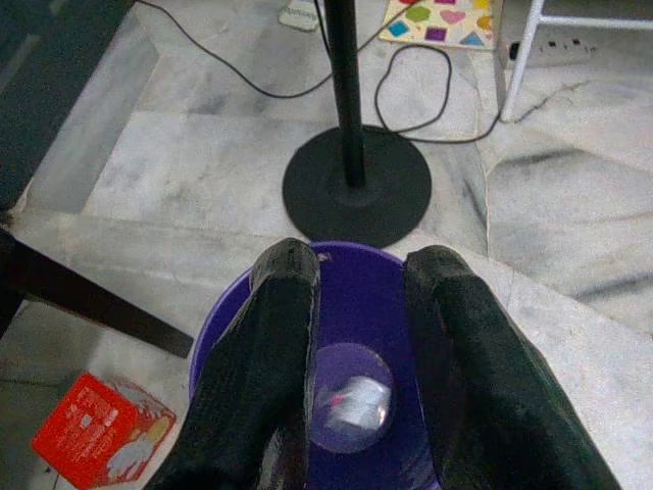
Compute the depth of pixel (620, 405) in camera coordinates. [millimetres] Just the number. 615
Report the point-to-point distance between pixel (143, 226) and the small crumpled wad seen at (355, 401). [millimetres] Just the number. 538
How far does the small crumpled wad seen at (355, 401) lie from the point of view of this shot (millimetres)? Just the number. 624
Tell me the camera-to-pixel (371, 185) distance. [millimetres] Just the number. 790
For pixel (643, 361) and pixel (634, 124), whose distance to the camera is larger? pixel (634, 124)
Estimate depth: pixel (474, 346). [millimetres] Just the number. 62
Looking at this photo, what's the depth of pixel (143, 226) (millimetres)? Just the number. 832
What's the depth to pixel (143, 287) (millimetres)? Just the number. 773
